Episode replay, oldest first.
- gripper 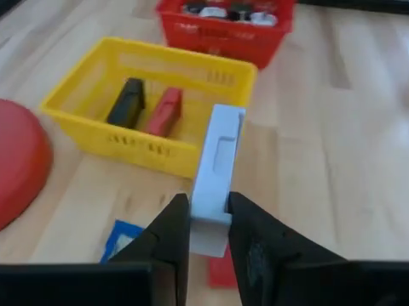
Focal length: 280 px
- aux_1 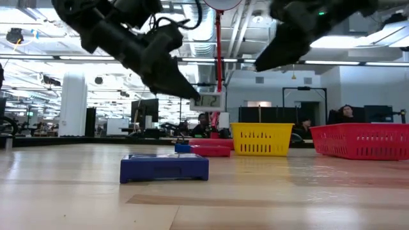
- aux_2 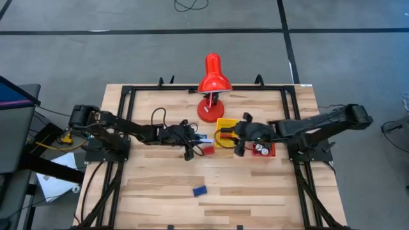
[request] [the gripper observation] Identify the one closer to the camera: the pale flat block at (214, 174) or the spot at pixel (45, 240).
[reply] The pale flat block at (214, 174).
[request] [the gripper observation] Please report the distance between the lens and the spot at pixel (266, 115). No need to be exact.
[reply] 30cm.
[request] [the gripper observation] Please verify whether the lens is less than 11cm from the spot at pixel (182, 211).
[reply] Yes.
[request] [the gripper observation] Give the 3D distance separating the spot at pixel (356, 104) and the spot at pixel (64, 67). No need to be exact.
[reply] 34cm.
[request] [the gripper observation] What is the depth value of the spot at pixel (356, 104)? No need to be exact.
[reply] 32cm.
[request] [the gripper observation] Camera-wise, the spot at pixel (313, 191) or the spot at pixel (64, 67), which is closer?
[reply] The spot at pixel (313, 191).
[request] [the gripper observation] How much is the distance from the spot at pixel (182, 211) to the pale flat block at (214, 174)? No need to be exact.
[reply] 3cm.
